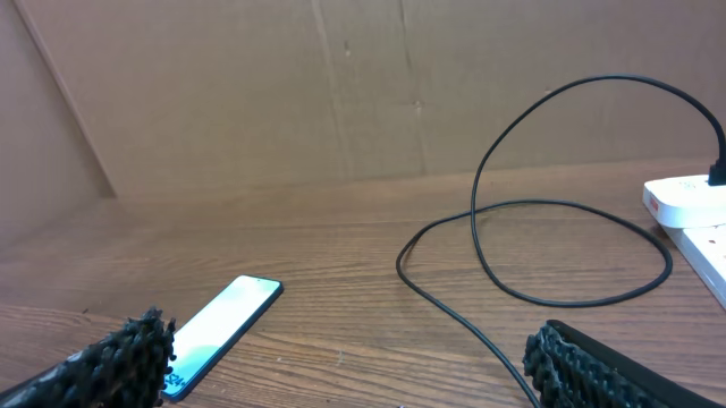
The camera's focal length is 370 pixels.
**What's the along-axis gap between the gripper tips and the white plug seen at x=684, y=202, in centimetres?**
23.5

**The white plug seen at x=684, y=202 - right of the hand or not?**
Yep

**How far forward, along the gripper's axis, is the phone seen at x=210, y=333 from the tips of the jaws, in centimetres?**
21.8

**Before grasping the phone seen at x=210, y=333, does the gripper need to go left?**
Yep

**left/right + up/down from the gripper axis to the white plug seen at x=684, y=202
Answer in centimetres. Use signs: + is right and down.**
29.7, 6.8

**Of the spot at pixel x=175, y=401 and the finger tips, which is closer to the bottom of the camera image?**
The spot at pixel x=175, y=401

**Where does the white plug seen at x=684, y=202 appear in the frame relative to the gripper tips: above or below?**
Above

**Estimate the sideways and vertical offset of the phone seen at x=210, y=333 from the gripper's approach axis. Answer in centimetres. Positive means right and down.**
-15.7, 21.3

